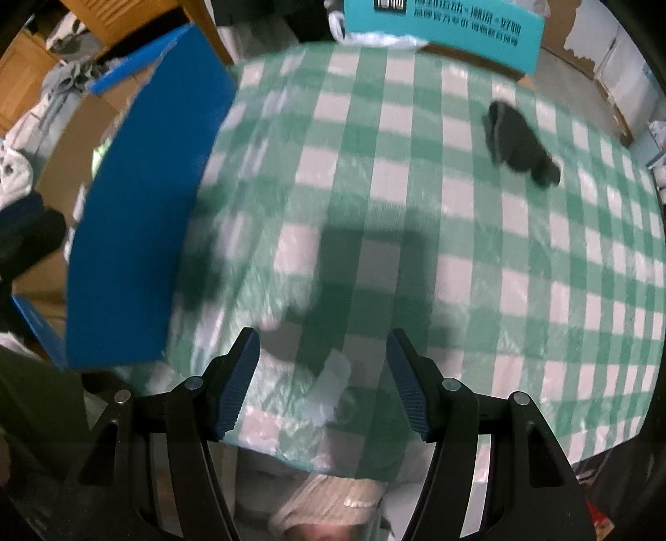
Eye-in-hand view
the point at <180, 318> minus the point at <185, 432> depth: 0.139 m
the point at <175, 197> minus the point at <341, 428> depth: 0.038 m
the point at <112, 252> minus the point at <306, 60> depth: -0.079 m
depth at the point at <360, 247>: 0.184 m
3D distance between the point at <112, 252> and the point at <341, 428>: 0.198 m
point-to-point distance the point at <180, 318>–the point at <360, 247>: 0.158 m
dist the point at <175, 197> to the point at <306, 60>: 0.197 m
